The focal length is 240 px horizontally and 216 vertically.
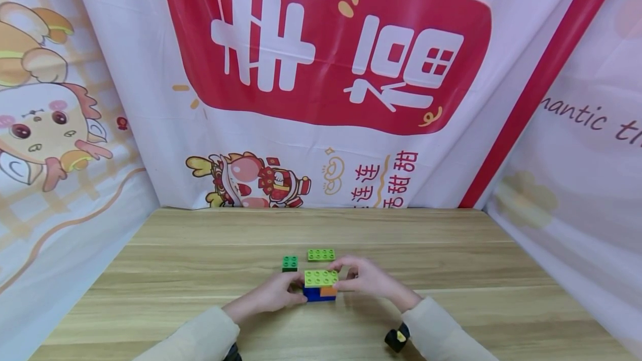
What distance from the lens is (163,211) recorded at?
2.333 feet

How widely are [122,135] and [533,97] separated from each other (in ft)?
3.336

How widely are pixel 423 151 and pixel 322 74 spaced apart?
0.353 m

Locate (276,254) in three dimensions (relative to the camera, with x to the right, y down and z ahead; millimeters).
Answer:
(-107, 199, 589)

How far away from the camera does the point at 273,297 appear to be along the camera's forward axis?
41.2 centimetres

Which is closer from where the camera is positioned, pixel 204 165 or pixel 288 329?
pixel 288 329

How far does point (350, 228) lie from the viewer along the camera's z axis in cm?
68.4

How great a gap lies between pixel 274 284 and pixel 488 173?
0.699 metres

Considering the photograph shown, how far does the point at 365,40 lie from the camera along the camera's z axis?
50.8 cm

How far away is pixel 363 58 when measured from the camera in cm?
52.9

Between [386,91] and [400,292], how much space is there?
0.466 meters

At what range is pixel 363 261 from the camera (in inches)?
17.25

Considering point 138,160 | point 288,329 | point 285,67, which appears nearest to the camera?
point 288,329

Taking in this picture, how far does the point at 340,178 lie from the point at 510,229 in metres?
0.519

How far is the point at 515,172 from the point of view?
0.682 metres

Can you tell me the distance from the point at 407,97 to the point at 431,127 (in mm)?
118

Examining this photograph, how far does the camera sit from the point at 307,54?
50.5cm

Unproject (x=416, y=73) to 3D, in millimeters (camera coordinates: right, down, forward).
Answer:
(210, -263, 532)

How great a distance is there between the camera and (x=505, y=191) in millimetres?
722

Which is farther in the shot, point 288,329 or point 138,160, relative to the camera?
point 138,160

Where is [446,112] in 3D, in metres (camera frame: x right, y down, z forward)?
(0.315, -0.189, 0.603)

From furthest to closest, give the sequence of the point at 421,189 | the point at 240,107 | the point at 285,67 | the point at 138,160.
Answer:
1. the point at 421,189
2. the point at 138,160
3. the point at 240,107
4. the point at 285,67
